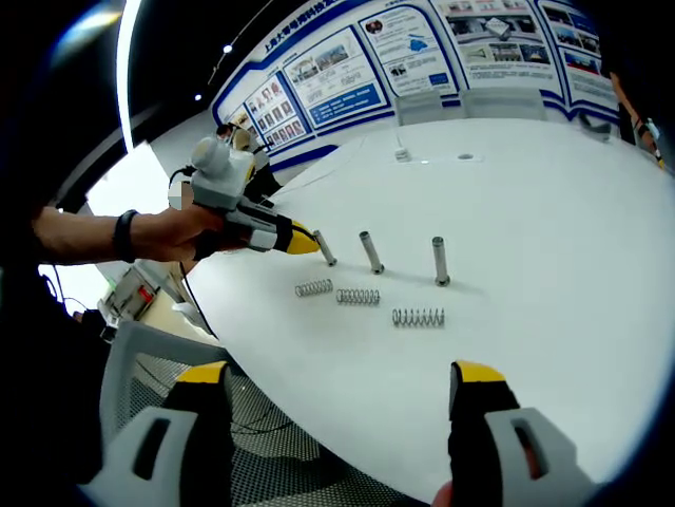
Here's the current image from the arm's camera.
Prompt: hey which is further back, the surface at <335, 277> or the surface at <473, 334>
Response: The surface at <335, 277>

Prompt: Check: the surface at <460, 307> nearer than 100 millimetres to camera? Return a boolean.
Response: False

Prompt: Guess how far the surface at <505, 214> is from the lens.
Response: Approximately 253 millimetres

